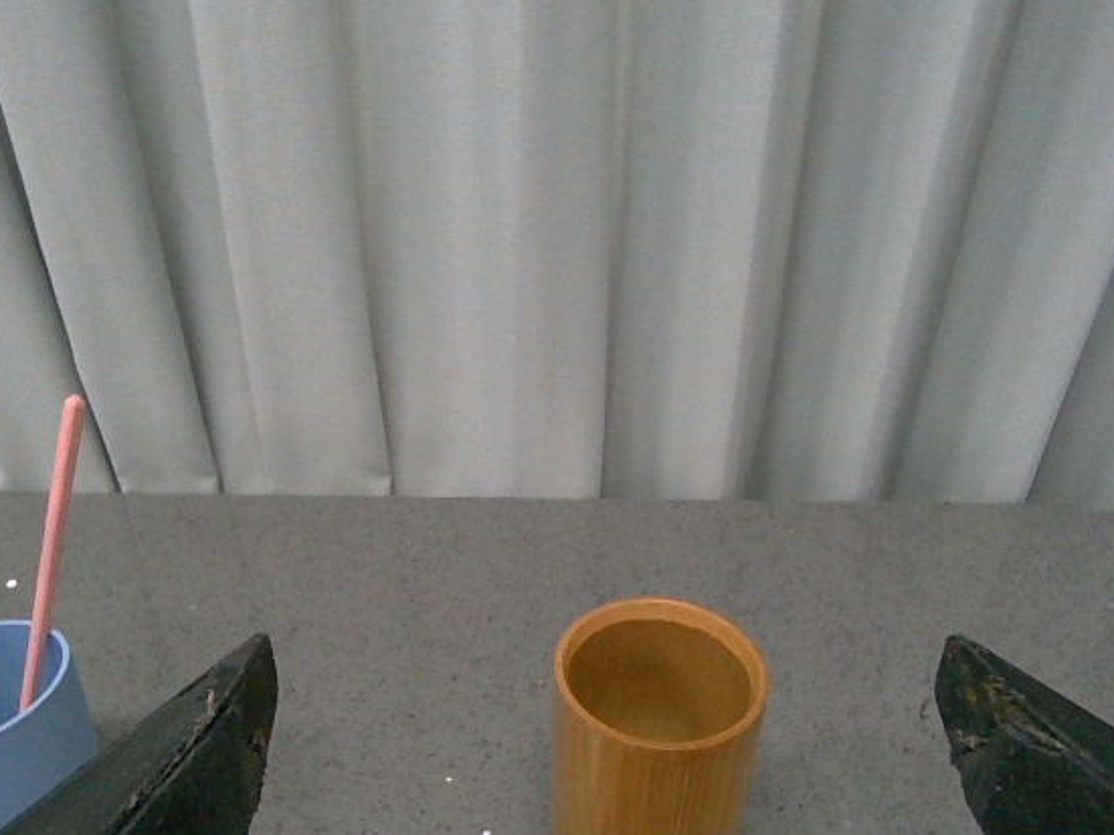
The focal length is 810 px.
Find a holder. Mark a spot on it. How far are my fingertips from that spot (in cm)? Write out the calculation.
Where the fingertips would meet: at (587, 655), depth ≈ 10.0 cm
Holder: at (660, 767), depth ≈ 29.0 cm
Forward = object depth - fingertip depth = 29.0 - 10.0 = 19.0 cm
Right of the fingertips ≈ 4.1 cm
Down from the fingertips ≈ 8.3 cm
Total distance = sqrt(forward^2 + right^2 + down^2) = sqrt(19.0^2 + 4.1^2 + 8.3^2) = 21.1 cm
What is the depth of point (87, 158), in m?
0.515
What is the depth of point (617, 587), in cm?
55.7
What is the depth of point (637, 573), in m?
0.571
